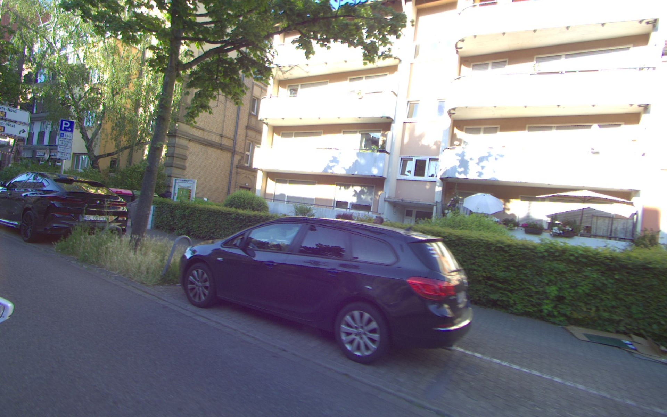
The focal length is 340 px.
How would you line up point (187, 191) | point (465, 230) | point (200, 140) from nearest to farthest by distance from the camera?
point (465, 230), point (187, 191), point (200, 140)

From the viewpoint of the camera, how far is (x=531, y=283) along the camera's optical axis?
6.94 meters

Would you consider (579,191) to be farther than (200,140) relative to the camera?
No

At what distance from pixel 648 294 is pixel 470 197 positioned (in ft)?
24.9

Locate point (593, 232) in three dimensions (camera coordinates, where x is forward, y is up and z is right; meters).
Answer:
(11.67, -0.48, 8.80)

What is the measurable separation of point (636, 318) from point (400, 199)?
11.2 metres

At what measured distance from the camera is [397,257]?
3.84 m

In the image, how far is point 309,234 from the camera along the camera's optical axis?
453 centimetres

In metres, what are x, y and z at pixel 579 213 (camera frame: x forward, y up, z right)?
(12.93, 0.14, 9.24)

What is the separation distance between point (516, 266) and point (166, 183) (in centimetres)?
2023

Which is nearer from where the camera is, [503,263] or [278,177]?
[503,263]

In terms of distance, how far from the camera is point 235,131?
25058 millimetres

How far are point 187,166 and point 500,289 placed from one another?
20.3 metres

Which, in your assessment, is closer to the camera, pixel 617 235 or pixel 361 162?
pixel 617 235

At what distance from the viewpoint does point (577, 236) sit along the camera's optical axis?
12668mm

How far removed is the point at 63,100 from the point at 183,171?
264 inches

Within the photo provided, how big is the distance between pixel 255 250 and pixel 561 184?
11828 millimetres

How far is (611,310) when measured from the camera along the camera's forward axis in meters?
6.28

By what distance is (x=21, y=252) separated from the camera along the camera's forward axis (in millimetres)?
7036

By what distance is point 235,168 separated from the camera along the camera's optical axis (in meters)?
25.2

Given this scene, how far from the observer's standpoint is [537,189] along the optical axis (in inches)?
535

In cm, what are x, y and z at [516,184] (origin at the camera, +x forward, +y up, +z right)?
(1355, 128, 718)

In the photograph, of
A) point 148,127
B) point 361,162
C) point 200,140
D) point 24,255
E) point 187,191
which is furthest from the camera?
point 200,140
